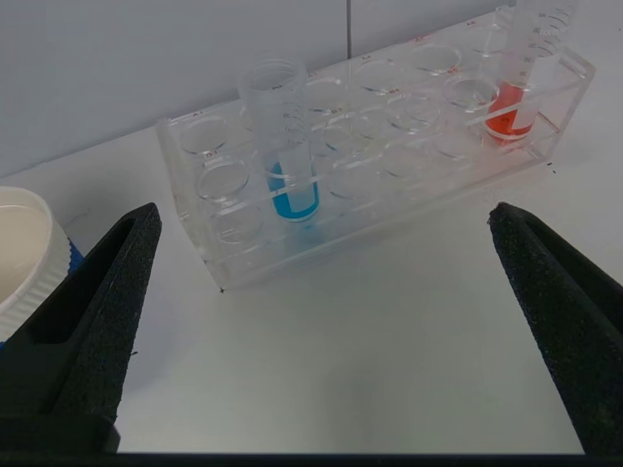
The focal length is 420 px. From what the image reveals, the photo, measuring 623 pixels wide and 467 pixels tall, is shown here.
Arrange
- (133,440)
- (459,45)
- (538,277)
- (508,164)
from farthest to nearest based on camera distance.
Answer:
(508,164) > (459,45) > (133,440) > (538,277)

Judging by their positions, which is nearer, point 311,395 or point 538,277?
point 538,277

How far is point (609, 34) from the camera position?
389 mm

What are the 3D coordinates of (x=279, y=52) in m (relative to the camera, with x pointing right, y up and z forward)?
(-0.028, 0.156, 0.358)

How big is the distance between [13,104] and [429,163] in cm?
30.9

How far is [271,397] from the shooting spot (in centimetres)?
23.1

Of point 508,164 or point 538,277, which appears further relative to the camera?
point 508,164

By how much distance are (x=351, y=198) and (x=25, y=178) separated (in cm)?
28.0

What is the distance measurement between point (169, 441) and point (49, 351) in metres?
0.181

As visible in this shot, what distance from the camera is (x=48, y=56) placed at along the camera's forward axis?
0.287m

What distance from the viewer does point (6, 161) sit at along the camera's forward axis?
335 mm

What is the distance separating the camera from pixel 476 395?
8.74 inches

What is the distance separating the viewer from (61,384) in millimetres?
65

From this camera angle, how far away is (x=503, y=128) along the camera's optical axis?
269 millimetres

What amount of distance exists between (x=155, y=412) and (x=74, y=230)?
162 mm

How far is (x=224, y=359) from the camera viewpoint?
0.246 metres

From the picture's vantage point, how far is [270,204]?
234 millimetres

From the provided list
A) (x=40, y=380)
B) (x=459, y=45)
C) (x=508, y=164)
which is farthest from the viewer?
(x=508, y=164)

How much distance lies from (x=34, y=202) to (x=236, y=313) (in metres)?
0.128

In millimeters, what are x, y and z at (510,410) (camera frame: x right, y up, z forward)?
(101, -90, 216)

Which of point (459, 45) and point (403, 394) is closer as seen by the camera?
point (403, 394)

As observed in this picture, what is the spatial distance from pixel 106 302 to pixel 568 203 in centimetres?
29.6

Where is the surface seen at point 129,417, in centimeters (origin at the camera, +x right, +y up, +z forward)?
(-10.3, -10.4, 23.2)
